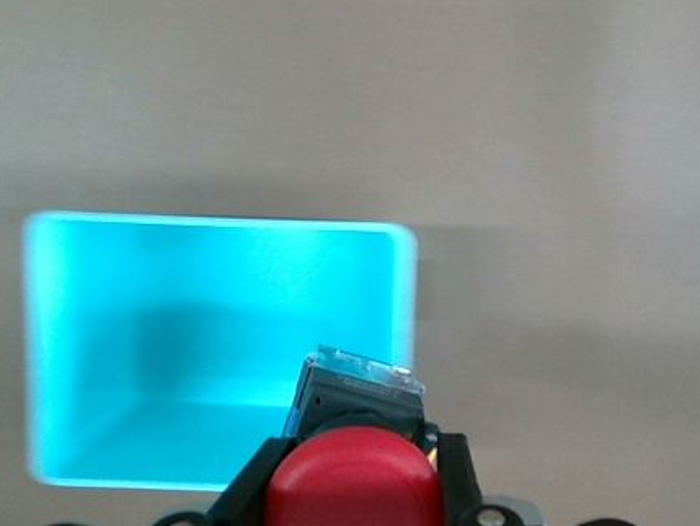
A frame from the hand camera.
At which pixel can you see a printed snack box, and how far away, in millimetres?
There isn't a printed snack box in this view.

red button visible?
Yes

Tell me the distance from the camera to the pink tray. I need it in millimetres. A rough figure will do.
I can't answer that: there isn't a pink tray in the photo.

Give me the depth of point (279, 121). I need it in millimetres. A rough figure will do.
From the viewpoint of this photo, point (279, 121) is 301 mm away.

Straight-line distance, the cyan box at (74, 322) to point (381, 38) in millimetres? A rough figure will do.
The cyan box at (74, 322) and point (381, 38) are 182 mm apart.

